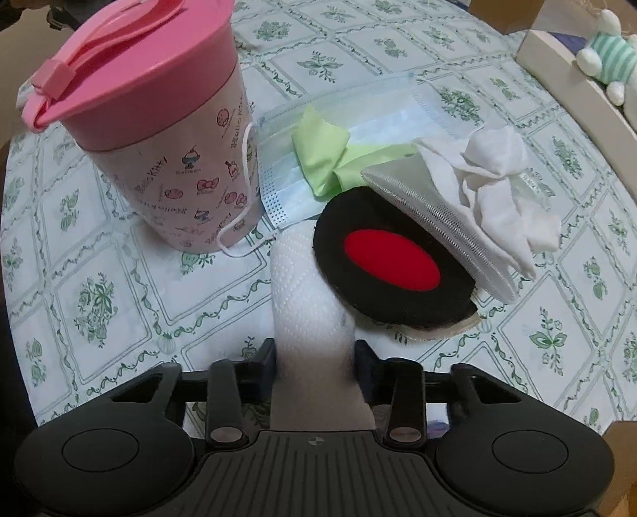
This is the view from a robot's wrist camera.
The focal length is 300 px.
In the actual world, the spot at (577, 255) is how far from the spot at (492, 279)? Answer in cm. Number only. 15.1
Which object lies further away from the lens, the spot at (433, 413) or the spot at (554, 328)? spot at (554, 328)
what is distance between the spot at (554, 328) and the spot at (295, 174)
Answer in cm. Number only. 21.2
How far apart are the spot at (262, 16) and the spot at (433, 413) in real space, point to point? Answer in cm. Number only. 40.8
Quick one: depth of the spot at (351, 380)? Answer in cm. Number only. 10.9
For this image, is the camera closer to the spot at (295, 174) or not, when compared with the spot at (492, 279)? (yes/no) No
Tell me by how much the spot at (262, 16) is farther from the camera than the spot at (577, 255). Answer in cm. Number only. 8.6
